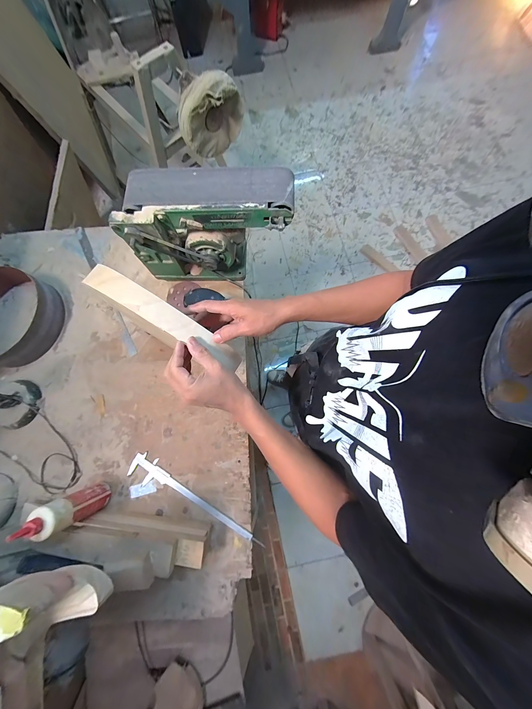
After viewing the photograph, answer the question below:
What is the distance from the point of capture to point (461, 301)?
0.21 meters

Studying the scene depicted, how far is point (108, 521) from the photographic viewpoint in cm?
61.4

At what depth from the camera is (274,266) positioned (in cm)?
159.8

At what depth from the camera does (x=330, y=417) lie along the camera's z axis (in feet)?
1.24

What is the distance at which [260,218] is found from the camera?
1.876 ft

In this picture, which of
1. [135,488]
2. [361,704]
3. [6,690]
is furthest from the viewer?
[361,704]

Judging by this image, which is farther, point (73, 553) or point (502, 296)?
point (73, 553)

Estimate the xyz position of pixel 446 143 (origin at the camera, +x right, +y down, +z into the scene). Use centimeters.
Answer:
(143.0, -166.6, 189.7)

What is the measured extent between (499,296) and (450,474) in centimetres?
13.7

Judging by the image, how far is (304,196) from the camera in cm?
173.2

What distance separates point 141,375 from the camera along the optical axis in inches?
29.38

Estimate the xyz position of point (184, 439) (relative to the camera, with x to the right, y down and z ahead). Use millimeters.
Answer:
(-241, 249, 707)

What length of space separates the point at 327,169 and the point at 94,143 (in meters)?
1.52

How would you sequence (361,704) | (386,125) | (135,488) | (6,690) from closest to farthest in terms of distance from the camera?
(6,690), (135,488), (361,704), (386,125)

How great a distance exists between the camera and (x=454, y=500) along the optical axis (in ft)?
0.56

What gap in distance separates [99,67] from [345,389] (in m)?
1.70

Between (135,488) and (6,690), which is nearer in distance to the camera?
(6,690)

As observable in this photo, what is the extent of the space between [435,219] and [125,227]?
2040 mm

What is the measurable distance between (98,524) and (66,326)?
60.3 cm

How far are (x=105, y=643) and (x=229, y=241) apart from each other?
1.50m

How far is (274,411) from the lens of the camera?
1403mm

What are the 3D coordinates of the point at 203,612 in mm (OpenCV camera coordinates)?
(-159, 658, 611)

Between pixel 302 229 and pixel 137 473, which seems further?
pixel 302 229
